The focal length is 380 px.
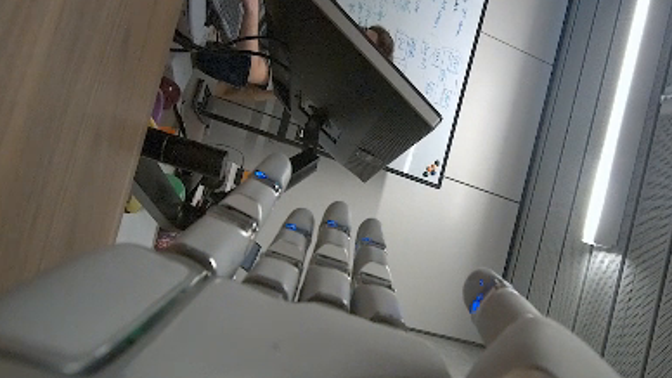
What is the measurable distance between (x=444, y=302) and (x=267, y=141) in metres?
1.377

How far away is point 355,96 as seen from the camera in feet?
2.390

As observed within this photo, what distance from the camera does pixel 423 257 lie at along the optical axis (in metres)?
2.295

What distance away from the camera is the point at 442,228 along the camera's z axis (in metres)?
2.306

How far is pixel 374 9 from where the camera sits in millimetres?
2025

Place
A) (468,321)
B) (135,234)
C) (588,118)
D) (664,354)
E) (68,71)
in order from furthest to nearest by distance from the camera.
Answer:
1. (468,321)
2. (588,118)
3. (664,354)
4. (135,234)
5. (68,71)

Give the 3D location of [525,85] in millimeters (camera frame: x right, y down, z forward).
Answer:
(1251, -630, 2381)

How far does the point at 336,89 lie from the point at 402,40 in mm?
1430

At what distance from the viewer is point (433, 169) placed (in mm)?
2041

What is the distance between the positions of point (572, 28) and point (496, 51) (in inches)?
20.14

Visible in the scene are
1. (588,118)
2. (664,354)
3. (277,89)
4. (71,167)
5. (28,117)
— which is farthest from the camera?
(588,118)

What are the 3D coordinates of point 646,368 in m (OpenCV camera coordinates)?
(1.162, 0.620, 1.227)

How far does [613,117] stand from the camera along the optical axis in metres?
1.576

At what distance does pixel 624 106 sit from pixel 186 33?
1.755 meters

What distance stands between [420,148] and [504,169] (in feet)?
2.339

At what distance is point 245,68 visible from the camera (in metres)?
0.973

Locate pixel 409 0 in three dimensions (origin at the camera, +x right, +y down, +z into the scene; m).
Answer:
(0.403, -0.916, 2.043)

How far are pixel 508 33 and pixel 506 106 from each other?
433 millimetres

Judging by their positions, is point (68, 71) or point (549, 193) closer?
point (68, 71)

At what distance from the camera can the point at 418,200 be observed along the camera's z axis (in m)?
2.300

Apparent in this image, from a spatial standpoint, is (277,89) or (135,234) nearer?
(135,234)

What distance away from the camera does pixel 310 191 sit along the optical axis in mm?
2244

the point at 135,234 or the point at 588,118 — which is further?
the point at 588,118
